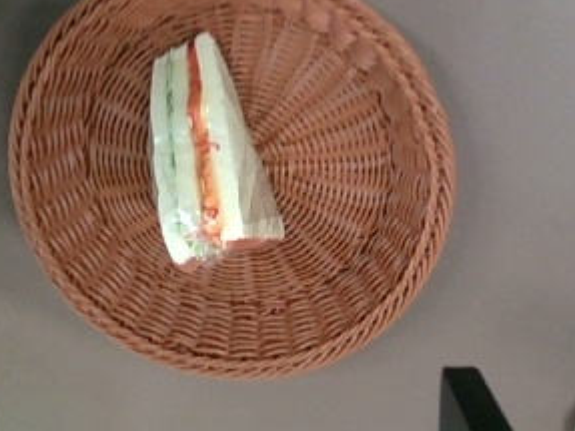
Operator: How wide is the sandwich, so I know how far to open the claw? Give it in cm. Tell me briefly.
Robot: Somewhere near 6.3 cm.
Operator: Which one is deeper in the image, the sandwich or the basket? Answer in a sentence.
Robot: The more distant is the basket.
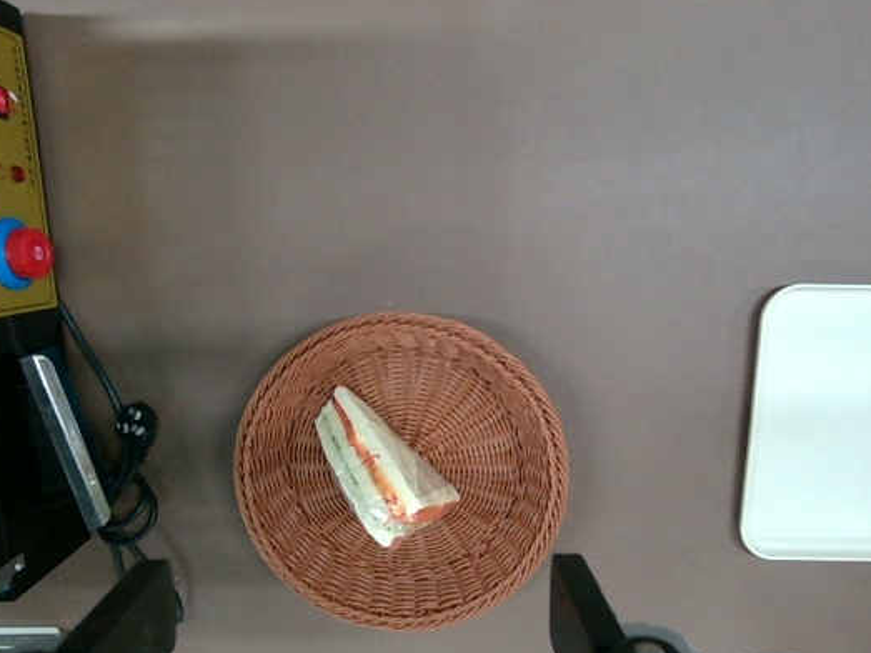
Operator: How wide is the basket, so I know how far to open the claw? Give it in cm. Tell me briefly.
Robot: Somewhere near 29.1 cm.
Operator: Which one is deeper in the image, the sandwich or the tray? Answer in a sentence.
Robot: The more distant is the tray.
